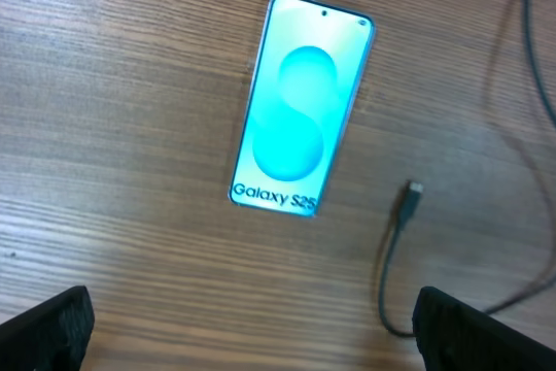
Prompt: Is the gripper going to be short of the phone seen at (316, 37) even after moving 8.9 in in the direction it points?
A) No
B) Yes
Response: A

Prompt: is the gripper right of the phone
A) Yes
B) No
Response: B

Prompt: What's the image-vertical offset of the phone from the gripper's line in the wrist camera?
A) 2.5 in down
B) 2.5 in up
Response: B

